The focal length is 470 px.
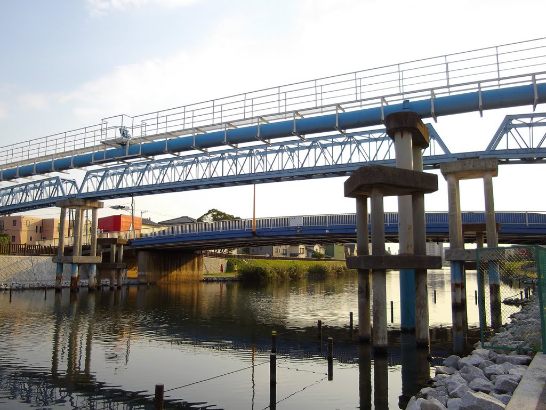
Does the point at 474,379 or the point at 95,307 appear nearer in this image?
the point at 474,379

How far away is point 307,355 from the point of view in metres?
20.0

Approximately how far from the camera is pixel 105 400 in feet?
43.9

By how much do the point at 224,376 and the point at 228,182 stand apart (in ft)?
90.2

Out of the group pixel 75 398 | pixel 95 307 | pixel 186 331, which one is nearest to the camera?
pixel 75 398

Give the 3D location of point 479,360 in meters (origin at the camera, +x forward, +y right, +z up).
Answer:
(13.90, 6.04, -4.55)

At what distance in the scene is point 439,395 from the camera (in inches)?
454

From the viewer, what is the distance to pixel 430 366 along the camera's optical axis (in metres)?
18.0

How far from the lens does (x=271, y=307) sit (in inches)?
1566

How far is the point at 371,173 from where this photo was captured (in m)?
18.2

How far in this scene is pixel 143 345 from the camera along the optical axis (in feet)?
72.7

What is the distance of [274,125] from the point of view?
36406 mm

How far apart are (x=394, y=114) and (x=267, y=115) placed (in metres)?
16.0

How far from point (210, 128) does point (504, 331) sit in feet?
87.0

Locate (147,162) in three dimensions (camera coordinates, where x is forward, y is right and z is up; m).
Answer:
(48.00, -12.67, 4.27)

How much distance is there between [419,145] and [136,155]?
2814 cm

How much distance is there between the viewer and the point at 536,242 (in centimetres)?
4916

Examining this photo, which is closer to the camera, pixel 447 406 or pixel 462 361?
pixel 447 406

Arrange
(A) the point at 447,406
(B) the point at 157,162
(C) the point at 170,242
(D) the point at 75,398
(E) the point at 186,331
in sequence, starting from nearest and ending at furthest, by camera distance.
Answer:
(A) the point at 447,406, (D) the point at 75,398, (E) the point at 186,331, (B) the point at 157,162, (C) the point at 170,242

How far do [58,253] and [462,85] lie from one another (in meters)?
44.5

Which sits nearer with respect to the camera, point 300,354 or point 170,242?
point 300,354

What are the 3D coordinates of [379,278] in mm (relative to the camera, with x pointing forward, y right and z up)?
(18750, 4209, -2890)

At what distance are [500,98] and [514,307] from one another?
18305 millimetres
